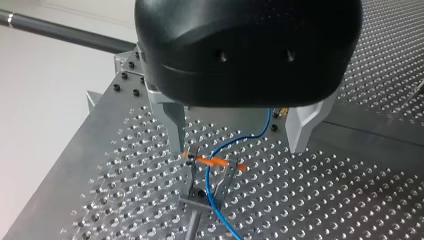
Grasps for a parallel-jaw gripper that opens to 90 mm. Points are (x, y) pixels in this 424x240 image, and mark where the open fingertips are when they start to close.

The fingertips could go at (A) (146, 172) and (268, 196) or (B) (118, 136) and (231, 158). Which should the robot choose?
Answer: A

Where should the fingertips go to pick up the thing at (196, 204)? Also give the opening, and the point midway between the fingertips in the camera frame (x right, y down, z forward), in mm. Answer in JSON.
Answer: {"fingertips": [[163, 179], [251, 191]], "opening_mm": 60, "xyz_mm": [-5, 38, 204]}

